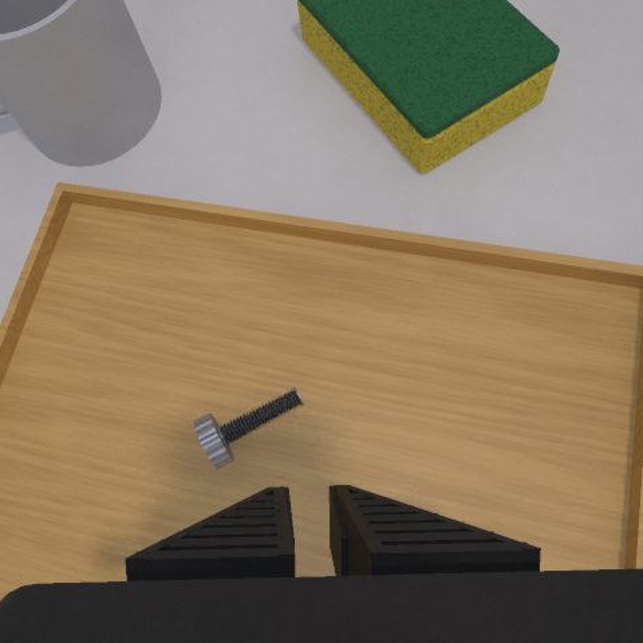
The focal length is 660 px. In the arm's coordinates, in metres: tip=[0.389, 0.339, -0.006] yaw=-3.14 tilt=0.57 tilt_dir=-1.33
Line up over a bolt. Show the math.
Bolt: pixel (245, 425)
Spot straight below the gripper: (332, 536)
Error right in the image ≈ -0.027 m
Error up in the image ≈ 0.037 m
Image right, in the arm's axes = (cos(yaw), sin(yaw)) = (cos(-3.14), sin(-3.14)) = (-1.000, -0.002)
Image up, in the arm's axes = (-sin(yaw), cos(yaw)) = (0.002, -1.000)
Move = error right × image right + error up × image up = -0.027 × (-1.000, -0.002) + 0.037 × (0.002, -1.000) = (0.027, -0.037) m
Goal = tip + move = (0.389, 0.339) + (0.027, -0.037) = (0.416, 0.302) m
Distance to move = √(0.027² + (-0.037)²) = 0.046 m
Lined up already (within 0.02 m)? 0.046 ≥ 0.02, so no
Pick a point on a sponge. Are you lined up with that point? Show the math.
Sponge: pixel (432, 67)
Spot straight below the gripper: (332, 536)
Error right in the image ≈ 0.051 m
Error up in the image ≈ 0.171 m
Image right, in the arm's axes = (cos(yaw), sin(yaw)) = (cos(-3.14), sin(-3.14)) = (-1.000, -0.002)
Image up, in the arm's axes = (-sin(yaw), cos(yaw)) = (0.002, -1.000)
Move = error right × image right + error up × image up = 0.051 × (-1.000, -0.002) + 0.171 × (0.002, -1.000) = (-0.051, -0.171) m
Goal = tip + move = (0.389, 0.339) + (-0.051, -0.171) = (0.338, 0.168) m
Distance to move = √((-0.051)² + (-0.171)²) = 0.178 m
Lined up (within 0.02 m)? 0.178 ≥ 0.02, so no
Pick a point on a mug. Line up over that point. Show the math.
Mug: pixel (42, 71)
Spot straight below the gripper: (332, 536)
Error right in the image ≈ -0.096 m
Error up in the image ≈ 0.167 m
Image right, in the arm's axes = (cos(yaw), sin(yaw)) = (cos(-3.14), sin(-3.14)) = (-1.000, -0.002)
Image up, in the arm's axes = (-sin(yaw), cos(yaw)) = (0.002, -1.000)
Move = error right × image right + error up × image up = -0.096 × (-1.000, -0.002) + 0.167 × (0.002, -1.000) = (0.096, -0.167) m
Goal = tip + move = (0.389, 0.339) + (0.096, -0.167) = (0.485, 0.172) m
Distance to move = √(0.096² + (-0.167)²) = 0.193 m
Lined up already (within 0.02 m)? 0.193 ≥ 0.02, so no
